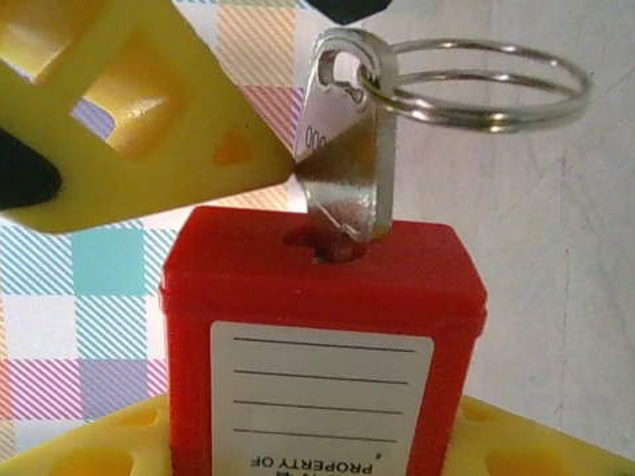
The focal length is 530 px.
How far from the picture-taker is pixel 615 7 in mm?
179

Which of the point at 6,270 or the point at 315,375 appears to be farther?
the point at 6,270

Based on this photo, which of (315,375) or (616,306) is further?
(616,306)

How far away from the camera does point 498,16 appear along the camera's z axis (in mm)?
265

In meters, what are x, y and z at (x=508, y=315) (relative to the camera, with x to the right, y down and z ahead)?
(0.090, 0.036, 0.250)

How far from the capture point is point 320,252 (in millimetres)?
65

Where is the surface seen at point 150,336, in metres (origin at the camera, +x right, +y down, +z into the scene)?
(-0.216, 0.127, 0.671)

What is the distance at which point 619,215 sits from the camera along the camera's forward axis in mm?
177

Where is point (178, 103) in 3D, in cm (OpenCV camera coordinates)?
(-1.6, -1.6, 6.0)

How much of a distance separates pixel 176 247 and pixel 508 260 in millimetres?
216

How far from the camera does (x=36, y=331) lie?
25.62 inches

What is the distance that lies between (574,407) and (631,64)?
0.124m

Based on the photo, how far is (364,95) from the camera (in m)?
0.057

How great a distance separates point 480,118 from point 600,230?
0.144 m

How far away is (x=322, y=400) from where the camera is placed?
0.063 metres

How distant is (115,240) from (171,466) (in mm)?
610

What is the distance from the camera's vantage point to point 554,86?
209mm

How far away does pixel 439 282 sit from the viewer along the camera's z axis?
61 millimetres

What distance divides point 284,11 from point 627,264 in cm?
51.0

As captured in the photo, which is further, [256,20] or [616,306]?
[256,20]

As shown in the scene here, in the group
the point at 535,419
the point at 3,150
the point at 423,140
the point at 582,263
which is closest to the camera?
the point at 3,150

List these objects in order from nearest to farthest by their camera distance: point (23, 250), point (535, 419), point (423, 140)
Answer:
point (535, 419), point (423, 140), point (23, 250)

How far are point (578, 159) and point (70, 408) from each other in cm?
69.3
